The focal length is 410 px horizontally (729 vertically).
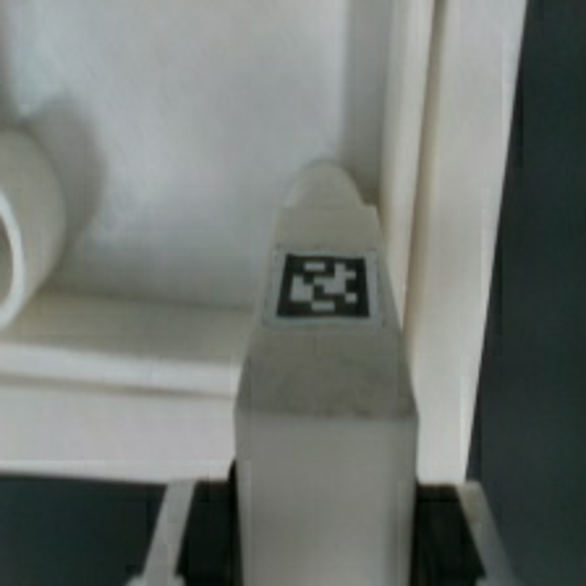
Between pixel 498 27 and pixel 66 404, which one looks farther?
pixel 66 404

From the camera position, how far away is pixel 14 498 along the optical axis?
191mm

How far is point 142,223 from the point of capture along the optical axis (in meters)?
0.158

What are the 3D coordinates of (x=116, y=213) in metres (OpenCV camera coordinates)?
(-0.068, -0.016, 0.157)

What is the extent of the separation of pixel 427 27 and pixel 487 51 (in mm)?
17

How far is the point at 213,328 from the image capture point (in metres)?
0.154

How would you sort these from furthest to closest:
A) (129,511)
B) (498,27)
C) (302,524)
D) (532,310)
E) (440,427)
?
(129,511)
(532,310)
(440,427)
(498,27)
(302,524)

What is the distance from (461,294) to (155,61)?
0.366 ft

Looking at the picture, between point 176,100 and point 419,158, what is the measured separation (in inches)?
3.33

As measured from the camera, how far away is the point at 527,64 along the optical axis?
141mm

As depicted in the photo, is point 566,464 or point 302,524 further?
point 566,464

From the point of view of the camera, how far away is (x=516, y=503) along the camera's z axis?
183 mm

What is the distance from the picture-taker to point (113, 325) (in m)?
0.153

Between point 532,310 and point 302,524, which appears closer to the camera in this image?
point 302,524

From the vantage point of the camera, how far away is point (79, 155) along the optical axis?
0.501 ft

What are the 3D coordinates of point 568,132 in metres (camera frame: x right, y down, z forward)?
(0.096, -0.031, 0.146)

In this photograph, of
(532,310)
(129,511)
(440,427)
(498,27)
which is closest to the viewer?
(498,27)

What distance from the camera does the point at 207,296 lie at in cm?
16.3

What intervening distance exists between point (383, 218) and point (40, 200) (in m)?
0.120

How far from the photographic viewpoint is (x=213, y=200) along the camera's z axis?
6.08 inches

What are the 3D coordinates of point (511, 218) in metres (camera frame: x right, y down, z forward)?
(0.079, -0.015, 0.154)

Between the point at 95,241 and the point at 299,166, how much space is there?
81 mm
